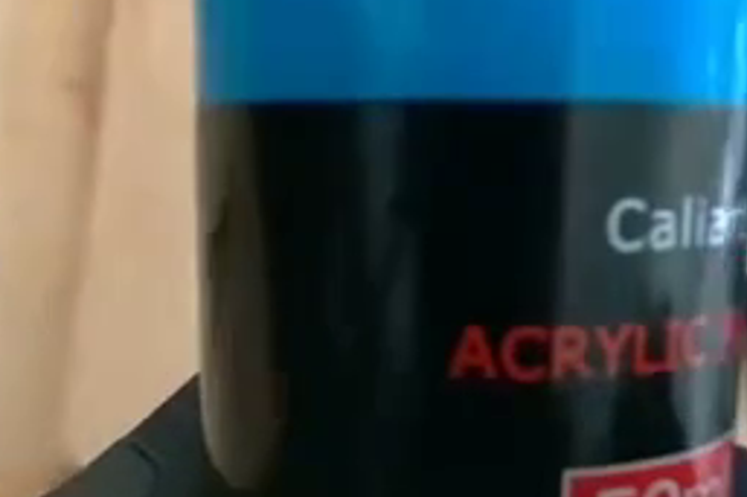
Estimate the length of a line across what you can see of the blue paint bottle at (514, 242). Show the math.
Real size ≈ 3.7 cm
Endpoints: (202, 242), (745, 242)
Size in the image = 745 - 202 = 543 px
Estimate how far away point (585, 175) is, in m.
0.056
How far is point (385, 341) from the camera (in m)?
0.057
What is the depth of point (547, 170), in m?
0.055
